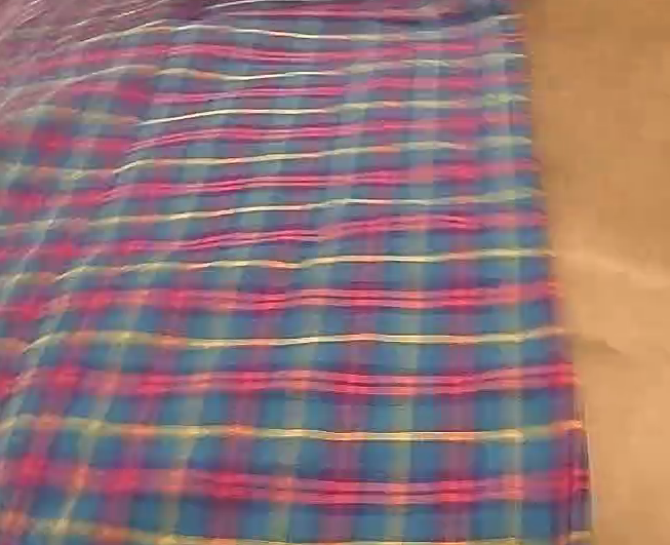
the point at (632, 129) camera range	0.236 meters.
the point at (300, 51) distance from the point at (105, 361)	0.160 meters.
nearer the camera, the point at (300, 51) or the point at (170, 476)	The point at (170, 476).
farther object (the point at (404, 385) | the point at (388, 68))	The point at (388, 68).
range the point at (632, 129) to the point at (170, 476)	0.176 meters.
